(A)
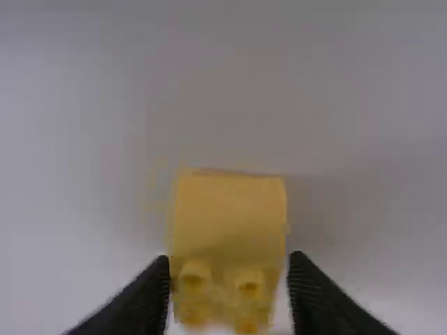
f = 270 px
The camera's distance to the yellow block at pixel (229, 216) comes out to 7.7 centimeters.
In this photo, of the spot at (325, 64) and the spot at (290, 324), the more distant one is the spot at (290, 324).
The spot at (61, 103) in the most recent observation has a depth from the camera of 8.0 centimeters.
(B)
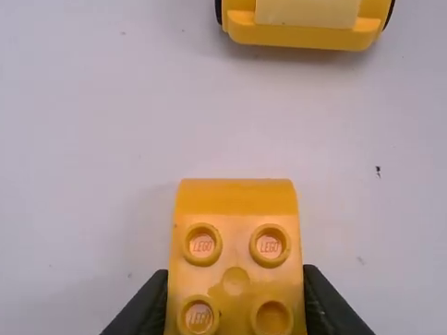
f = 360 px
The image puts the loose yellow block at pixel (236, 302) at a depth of 8.2 centimeters.
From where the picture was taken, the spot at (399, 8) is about 14.3 centimeters away.
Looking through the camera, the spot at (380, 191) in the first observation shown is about 8.5 centimeters away.
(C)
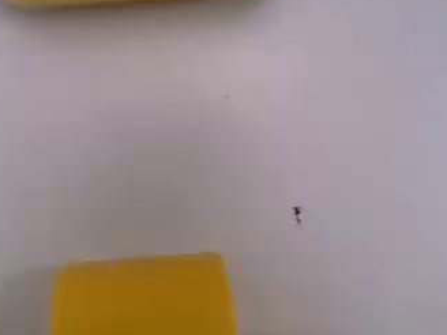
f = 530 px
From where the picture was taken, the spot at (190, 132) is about 10.3 centimeters away.
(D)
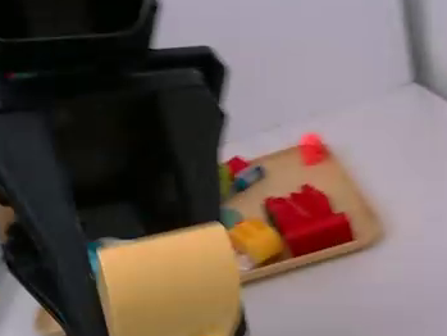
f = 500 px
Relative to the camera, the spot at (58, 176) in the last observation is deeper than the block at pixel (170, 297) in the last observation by 2.2 centimeters.
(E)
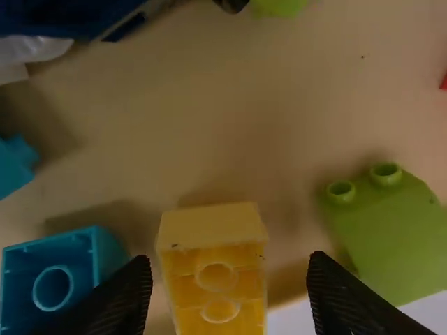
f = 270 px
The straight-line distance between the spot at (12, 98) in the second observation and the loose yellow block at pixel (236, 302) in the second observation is 11.0 centimeters.
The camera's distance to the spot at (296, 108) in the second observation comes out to 12.5 centimeters.
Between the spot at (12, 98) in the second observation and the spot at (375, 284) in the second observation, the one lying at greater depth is the spot at (12, 98) in the second observation.
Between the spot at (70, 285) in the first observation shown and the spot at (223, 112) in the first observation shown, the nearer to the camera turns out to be the spot at (223, 112) in the first observation shown.
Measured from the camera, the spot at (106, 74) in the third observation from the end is 10.0 centimeters away.
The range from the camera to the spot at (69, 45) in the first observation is 7.1 centimeters.
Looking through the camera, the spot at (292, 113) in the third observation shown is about 10.5 centimeters away.
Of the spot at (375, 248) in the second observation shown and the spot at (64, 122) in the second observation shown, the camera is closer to the spot at (375, 248) in the second observation shown.
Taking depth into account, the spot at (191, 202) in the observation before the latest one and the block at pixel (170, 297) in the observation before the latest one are 3.9 centimeters apart.
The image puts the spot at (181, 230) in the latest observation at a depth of 8.7 centimeters.
